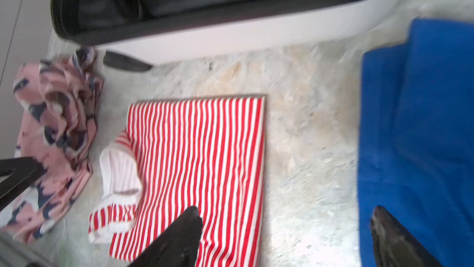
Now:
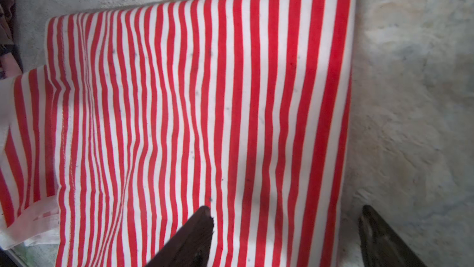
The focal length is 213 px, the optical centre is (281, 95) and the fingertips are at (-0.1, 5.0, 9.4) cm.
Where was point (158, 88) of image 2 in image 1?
[185, 136]
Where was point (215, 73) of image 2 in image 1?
[215, 131]
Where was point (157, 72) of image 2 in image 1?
[185, 128]
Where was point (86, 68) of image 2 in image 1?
[149, 129]
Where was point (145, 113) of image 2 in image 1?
[176, 149]
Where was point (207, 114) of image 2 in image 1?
[210, 149]
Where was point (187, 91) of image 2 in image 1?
[201, 139]
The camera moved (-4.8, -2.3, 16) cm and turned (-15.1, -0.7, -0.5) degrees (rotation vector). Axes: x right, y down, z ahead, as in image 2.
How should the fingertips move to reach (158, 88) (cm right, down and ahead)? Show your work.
Same point in image 1: (185, 136)
Lens distortion: small
Without the rotation = (185, 136) rotated by (15.1, 0.7, 0.5) degrees = (189, 78)
Parallax in x = 189 − 158 = 31 px
Pixels from centre = 189 − 281 = -92 px
Depth = (focal length × move right − pixels from centre × move ahead) / parallax = (213 × (-4.8) − (-92) × 16) / 31 = (-1022.4 − (-1472)) / 31 = 449.6 / 31 = 14.5 cm
Right of the camera = (x − centre x) × depth / focal length = (158 − 281) × 14.5 / 213 = -8.4 cm
Down from the camera = (y − centre y) × depth / focal length = (88 − 95) × 14.5 / 213 = -0.5 cm
From the fingertips = (right, down, depth) − fingertips = (-8.4, -0.5, 14.5) − (-0.1, 5.0, 9.4) = (-8.3, -5.5, 5.1) cm
Would the fingertips close on that exact spot? no
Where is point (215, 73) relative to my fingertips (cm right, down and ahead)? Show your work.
Same point in image 1: (215, 131)
Lens distortion: small
Without the rotation = (215, 131) rotated by (15.1, 0.7, 0.5) degrees = (218, 74)
Parallax in x = 218 − 215 = 3 px, too small to triangulate
Estimated depth ≈ 11.8 cm
Right of the camera = (x − centre x) × depth / focal length = (215 − 281) × 11.8 / 213 = -3.7 cm
Down from the camera = (y − centre y) × depth / focal length = (73 − 95) × 11.8 / 213 = -1.2 cm
From the fingertips = (right, down, depth) − fingertips = (-3.7, -1.2, 11.8) − (-0.1, 5.0, 9.4) = (-3.6, -6.2, 2.4) cm
Would the fingertips close on that exact spot? no
